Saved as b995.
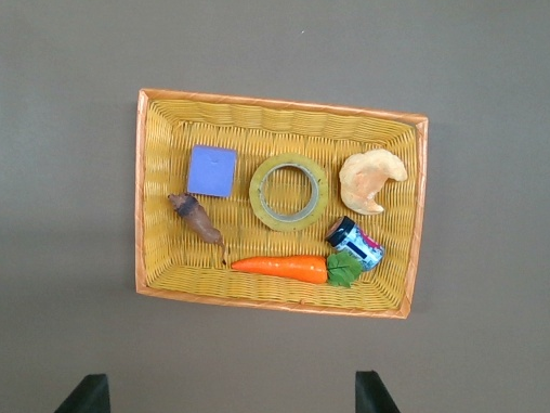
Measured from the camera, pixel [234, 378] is 0.650 meters away.
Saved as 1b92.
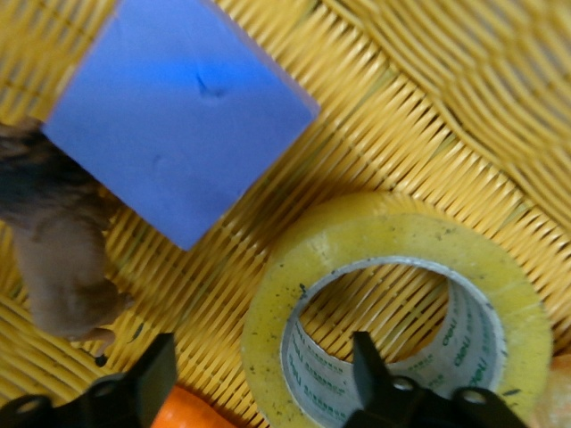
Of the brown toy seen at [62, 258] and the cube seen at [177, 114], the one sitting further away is the brown toy.
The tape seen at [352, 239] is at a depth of 0.115 meters.
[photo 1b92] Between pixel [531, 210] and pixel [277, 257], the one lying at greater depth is pixel [531, 210].
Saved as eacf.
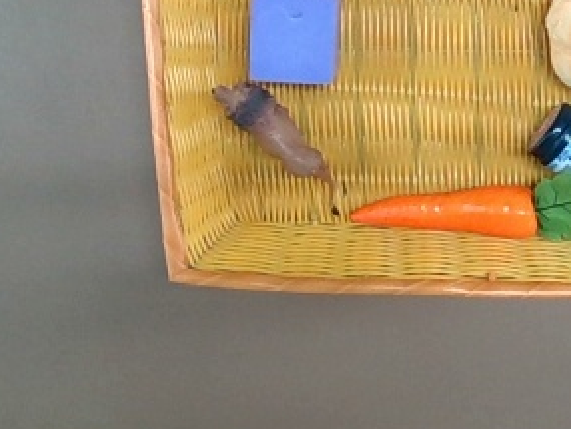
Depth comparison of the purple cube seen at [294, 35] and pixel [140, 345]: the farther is pixel [140, 345].
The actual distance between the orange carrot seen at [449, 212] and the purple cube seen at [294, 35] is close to 0.175 meters.
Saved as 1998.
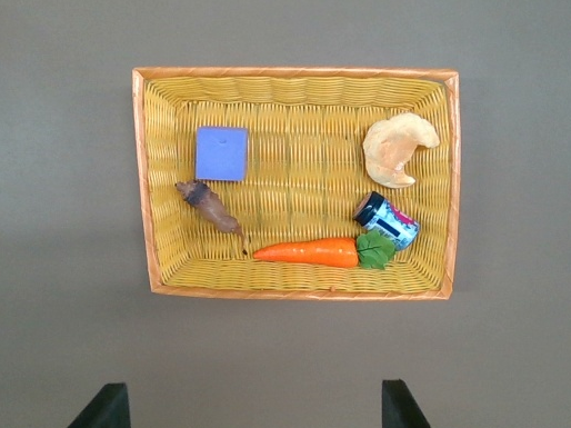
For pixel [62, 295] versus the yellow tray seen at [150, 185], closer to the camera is the yellow tray seen at [150, 185].
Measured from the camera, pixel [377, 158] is 0.545 meters away.
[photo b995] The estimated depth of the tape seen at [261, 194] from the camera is 0.603 meters.
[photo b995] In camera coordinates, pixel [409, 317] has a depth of 0.655 meters.
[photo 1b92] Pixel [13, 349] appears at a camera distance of 0.172 meters.
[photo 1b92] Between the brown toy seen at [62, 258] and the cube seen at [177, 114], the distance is 0.070 meters.
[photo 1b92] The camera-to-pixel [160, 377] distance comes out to 0.134 meters.
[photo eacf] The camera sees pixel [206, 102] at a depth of 0.593 meters.
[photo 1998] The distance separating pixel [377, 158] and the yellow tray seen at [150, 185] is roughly 0.286 meters.
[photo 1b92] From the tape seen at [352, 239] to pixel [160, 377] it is 0.093 meters.
